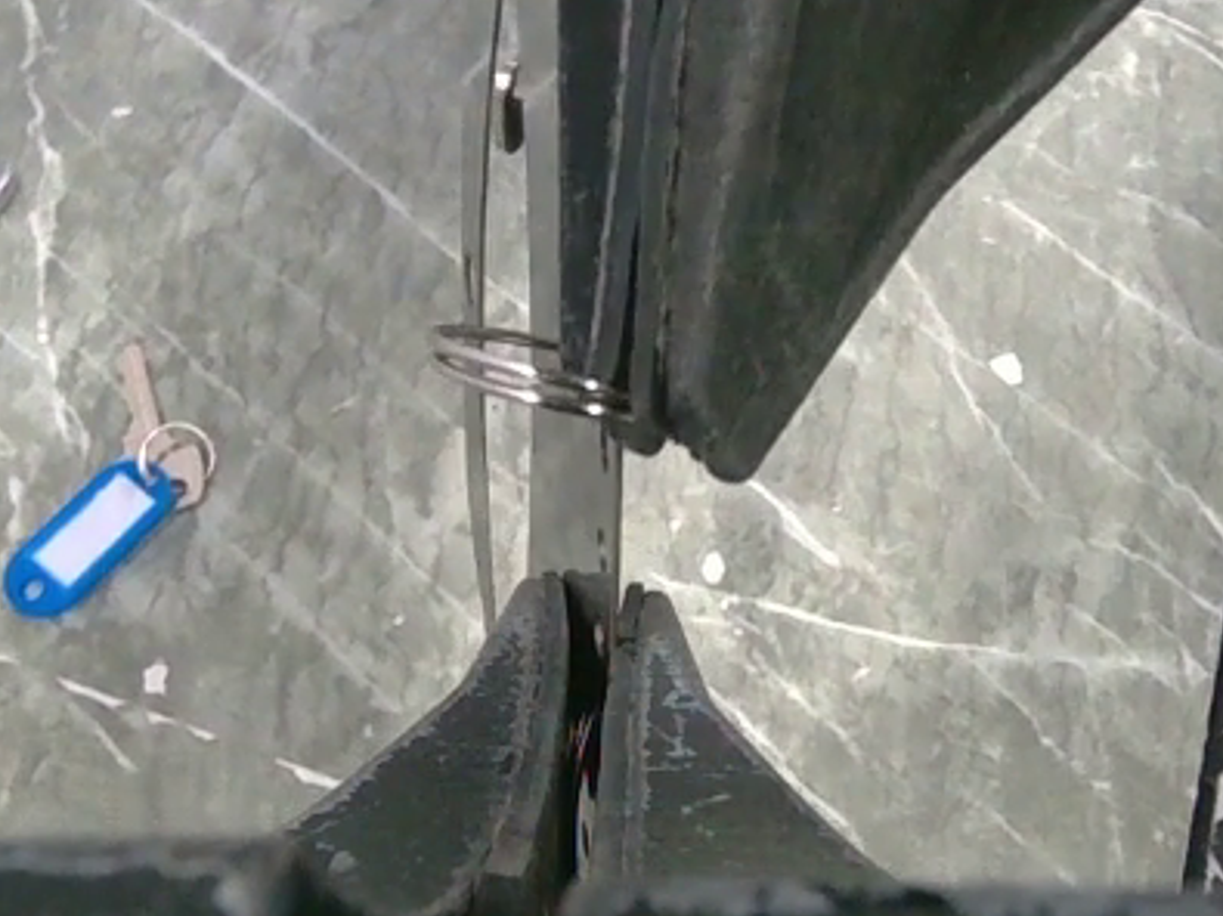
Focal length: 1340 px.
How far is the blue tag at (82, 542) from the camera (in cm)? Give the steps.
Real size ≈ 4.7 cm
Opposite edges: (16, 610), (151, 474)
Apparent size = sqrt((151 - 16)^2 + (610 - 474)^2) = 192 px
Depth = focal length * real size / apparent size = 1340 * 4.7 / 192 = 32.8 cm
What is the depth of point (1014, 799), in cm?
33.2
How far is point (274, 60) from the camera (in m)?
0.413
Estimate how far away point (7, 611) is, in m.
0.333
